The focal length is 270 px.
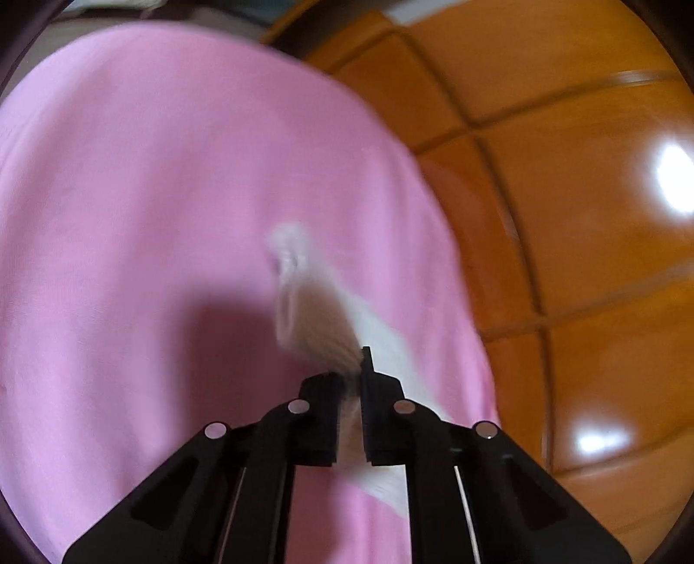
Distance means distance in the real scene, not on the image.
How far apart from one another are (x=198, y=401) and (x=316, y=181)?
16.4cm

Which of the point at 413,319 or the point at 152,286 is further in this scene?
the point at 413,319

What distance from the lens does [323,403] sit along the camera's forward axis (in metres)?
0.080

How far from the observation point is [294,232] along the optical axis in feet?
0.517

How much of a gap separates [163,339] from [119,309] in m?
0.022

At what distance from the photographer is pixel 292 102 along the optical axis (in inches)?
7.44

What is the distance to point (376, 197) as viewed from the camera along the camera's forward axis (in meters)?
0.253

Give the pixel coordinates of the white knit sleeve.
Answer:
(303,312)

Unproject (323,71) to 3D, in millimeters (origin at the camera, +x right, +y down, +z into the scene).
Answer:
(-49, -537, 491)

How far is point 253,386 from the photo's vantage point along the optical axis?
0.371ft

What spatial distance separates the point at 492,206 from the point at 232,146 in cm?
38.1

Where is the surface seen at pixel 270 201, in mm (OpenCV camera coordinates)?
(-44, -53, 148)

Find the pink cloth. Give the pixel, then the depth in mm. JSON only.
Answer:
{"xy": [130, 217], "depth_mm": 83}

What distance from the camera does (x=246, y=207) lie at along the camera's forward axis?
13.3 cm

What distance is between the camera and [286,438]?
60 millimetres

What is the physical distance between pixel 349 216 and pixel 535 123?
0.365 metres

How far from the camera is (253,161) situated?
143 mm

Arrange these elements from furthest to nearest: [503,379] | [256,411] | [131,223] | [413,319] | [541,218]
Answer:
[503,379], [541,218], [413,319], [256,411], [131,223]

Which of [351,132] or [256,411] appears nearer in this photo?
[256,411]
